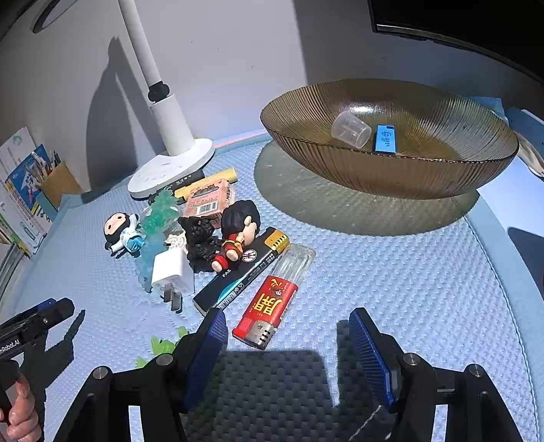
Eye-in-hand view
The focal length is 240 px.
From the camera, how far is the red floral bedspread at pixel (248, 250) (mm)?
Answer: Not in this picture
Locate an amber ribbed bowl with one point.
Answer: (390, 170)
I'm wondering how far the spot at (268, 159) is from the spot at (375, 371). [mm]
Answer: Approximately 261 millimeters
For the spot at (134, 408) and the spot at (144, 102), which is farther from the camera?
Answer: The spot at (144, 102)
